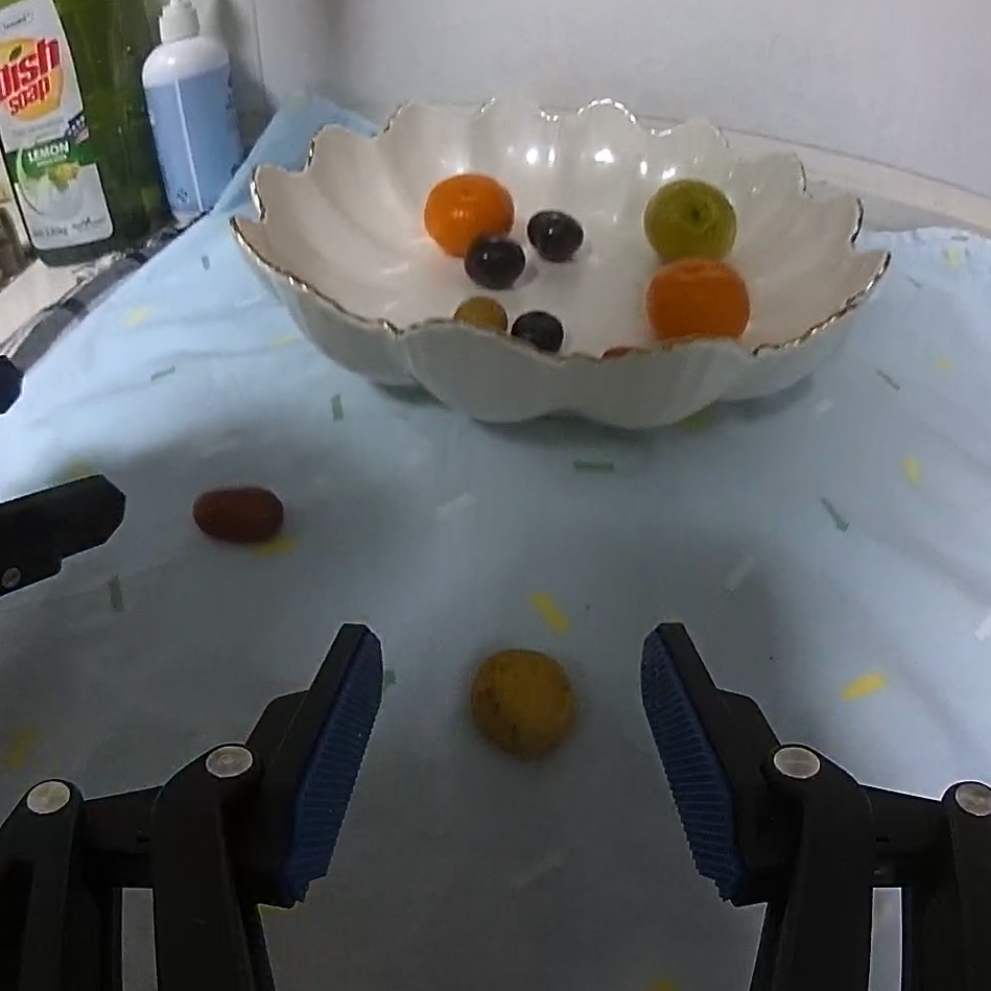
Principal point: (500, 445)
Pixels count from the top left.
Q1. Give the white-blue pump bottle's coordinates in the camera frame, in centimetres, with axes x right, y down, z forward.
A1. (-20.1, -24.2, 30.7)

